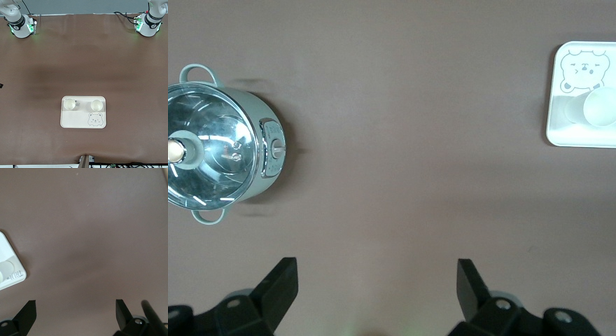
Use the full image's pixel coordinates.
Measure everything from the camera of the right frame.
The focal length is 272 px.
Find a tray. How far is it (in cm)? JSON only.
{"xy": [567, 133], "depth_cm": 60.1}
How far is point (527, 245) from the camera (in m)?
0.65
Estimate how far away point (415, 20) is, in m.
0.58
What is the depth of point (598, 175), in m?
0.62
